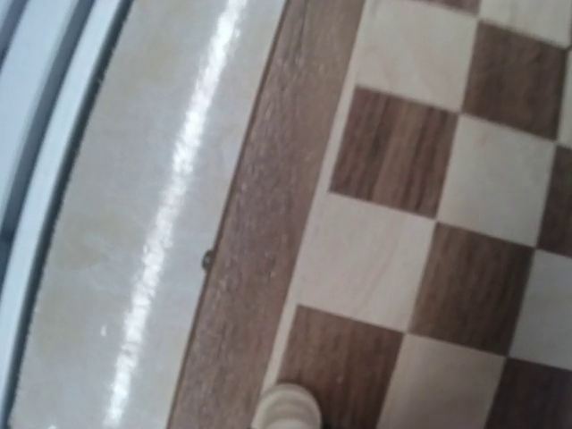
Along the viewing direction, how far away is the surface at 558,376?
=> 11 centimeters
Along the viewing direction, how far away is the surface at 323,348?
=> 12 centimeters
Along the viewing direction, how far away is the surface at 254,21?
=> 15 centimeters
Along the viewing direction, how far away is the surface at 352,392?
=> 12 centimeters
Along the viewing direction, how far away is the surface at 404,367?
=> 12 centimeters
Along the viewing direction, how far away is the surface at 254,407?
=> 12 centimeters
